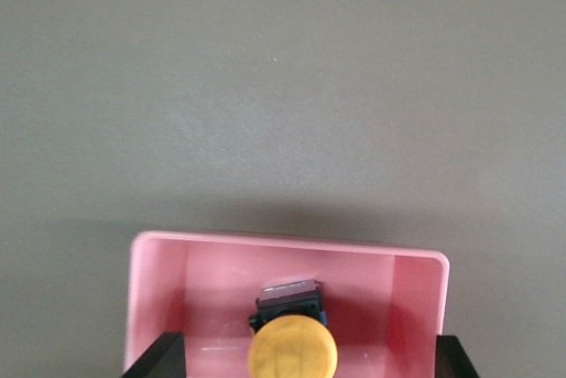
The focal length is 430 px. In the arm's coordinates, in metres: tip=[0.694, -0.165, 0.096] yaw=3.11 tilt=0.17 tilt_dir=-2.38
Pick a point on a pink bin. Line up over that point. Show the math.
Pink bin: pixel (196, 284)
Going straight down, the gripper lands at: (310, 326)
Offset right in the picture: about -0.064 m
Offset up in the picture: about 0.004 m
Picture right, in the arm's axes = (cos(yaw), sin(yaw)) = (cos(3.11), sin(3.11)) = (-1.000, 0.032)
Picture up, in the arm's axes = (-sin(yaw), cos(yaw)) = (-0.032, -1.000)
Move = offset right * picture right + offset up * picture up = -0.064 * (-1.000, 0.032) + 0.004 * (-0.032, -1.000) = (0.064, -0.006) m
New position = tip + move = (0.694, -0.165) + (0.064, -0.006) = (0.758, -0.171) m
Distance to move = sqrt(0.064^2 + (-0.006)^2) = 0.064 m
Lined up to begin with (within 0.02 m)? 0.064 >= 0.02, so no
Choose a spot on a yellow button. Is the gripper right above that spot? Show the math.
Yellow button: pixel (293, 348)
Going straight down, the gripper lands at: (310, 326)
Offset right in the picture: about -0.008 m
Offset up in the picture: about -0.009 m
Picture right, in the arm's axes = (cos(yaw), sin(yaw)) = (cos(3.11), sin(3.11)) = (-1.000, 0.032)
Picture up, in the arm's axes = (-sin(yaw), cos(yaw)) = (-0.032, -1.000)
Move = offset right * picture right + offset up * picture up = -0.008 * (-1.000, 0.032) + (-0.009) * (-0.032, -1.000) = (0.008, 0.009) m
New position = tip + move = (0.694, -0.165) + (0.008, 0.009) = (0.702, -0.156) m
Distance to move = sqrt(0.008^2 + 0.009^2) = 0.012 m
Lined up (within 0.02 m)? 0.012 < 0.02, so yes
